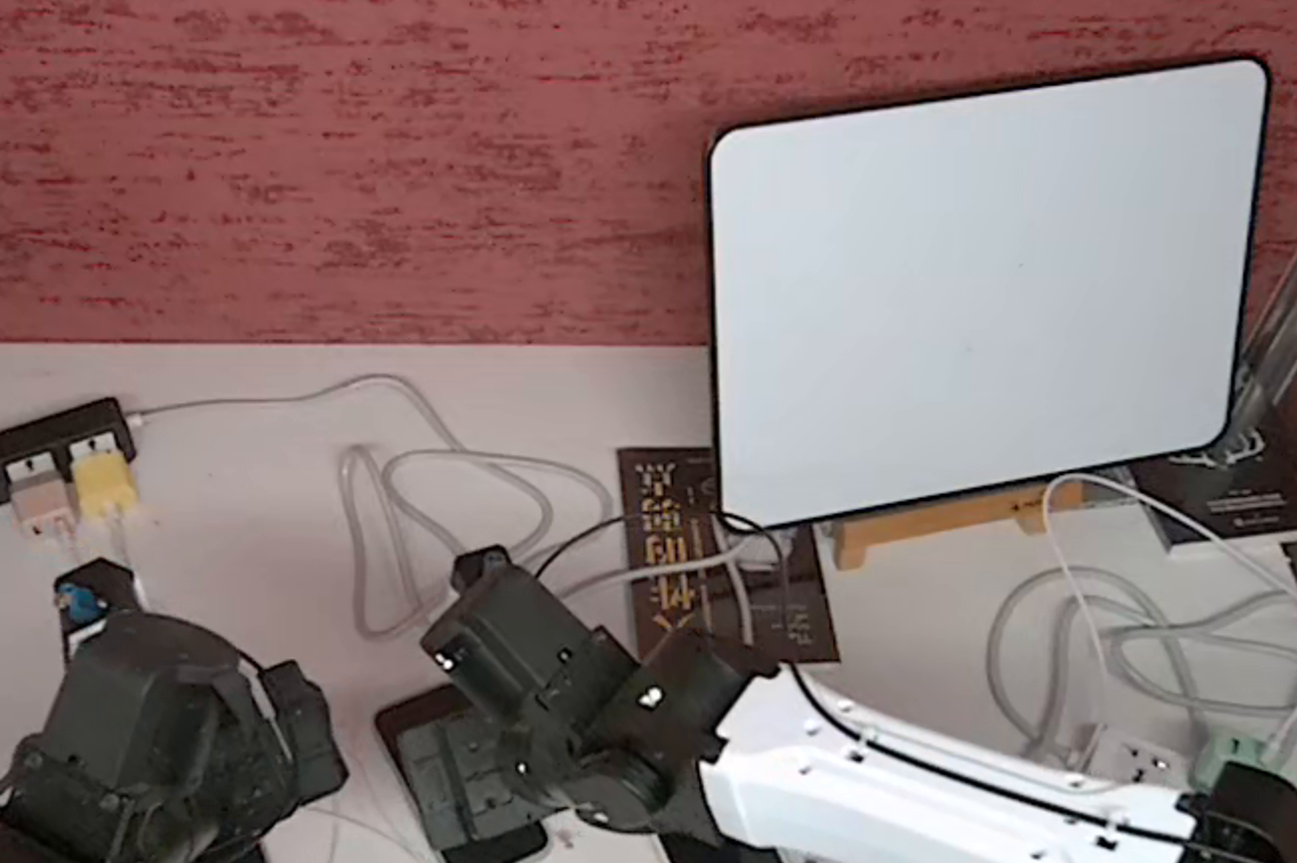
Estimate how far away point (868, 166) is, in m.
0.944
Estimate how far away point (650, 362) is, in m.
1.255
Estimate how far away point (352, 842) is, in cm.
96.4
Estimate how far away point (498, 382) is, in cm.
124.3
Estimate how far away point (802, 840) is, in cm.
58.8
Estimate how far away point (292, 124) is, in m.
1.083
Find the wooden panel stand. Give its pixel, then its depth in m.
(854, 544), 1.082 m
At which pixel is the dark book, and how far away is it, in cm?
(680, 550), 109.8 cm
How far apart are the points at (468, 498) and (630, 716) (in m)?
0.561
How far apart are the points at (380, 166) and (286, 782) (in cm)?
58.6
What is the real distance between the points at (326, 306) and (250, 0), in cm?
29.1
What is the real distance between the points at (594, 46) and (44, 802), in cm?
68.6
